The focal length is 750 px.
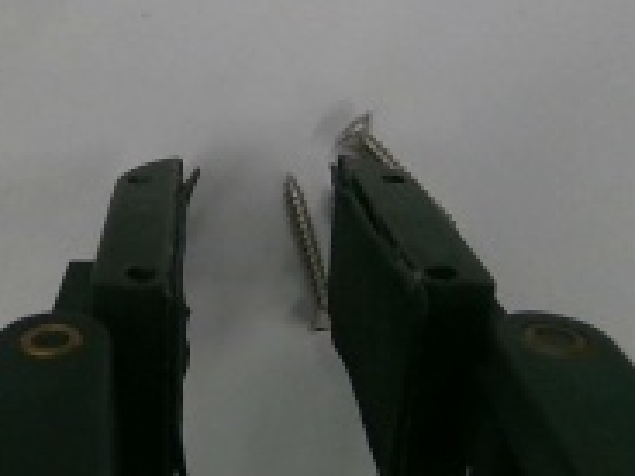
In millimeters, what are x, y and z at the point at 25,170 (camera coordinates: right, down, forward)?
(-46, -11, 113)

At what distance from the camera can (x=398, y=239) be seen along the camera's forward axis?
0.082 metres

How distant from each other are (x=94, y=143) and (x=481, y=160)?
0.062 meters

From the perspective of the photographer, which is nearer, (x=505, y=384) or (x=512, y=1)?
(x=505, y=384)

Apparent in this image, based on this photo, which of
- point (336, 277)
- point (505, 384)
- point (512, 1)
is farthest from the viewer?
point (512, 1)

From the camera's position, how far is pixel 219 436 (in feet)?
0.397

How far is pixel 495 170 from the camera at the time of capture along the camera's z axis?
0.126 meters

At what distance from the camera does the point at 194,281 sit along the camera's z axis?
11.9cm

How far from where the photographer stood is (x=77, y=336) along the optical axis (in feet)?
0.227

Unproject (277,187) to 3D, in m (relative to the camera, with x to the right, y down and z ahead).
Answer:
(-0.007, -0.008, 0.120)

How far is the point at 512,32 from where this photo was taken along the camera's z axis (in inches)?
4.93

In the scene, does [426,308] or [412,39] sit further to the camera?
[412,39]

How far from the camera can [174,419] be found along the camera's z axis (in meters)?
0.078

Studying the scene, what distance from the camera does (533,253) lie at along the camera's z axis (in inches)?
5.03

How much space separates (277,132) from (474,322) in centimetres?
5.3

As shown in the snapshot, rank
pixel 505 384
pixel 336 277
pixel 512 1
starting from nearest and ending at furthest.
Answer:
pixel 505 384 < pixel 336 277 < pixel 512 1

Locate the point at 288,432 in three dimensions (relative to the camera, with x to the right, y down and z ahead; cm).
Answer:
(-0.5, 3.1, 12.3)

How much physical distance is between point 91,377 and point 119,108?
62 mm

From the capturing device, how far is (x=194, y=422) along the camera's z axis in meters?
0.120

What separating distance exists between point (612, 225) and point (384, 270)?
0.062 meters

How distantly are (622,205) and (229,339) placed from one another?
0.067 metres

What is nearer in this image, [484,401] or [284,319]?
[484,401]
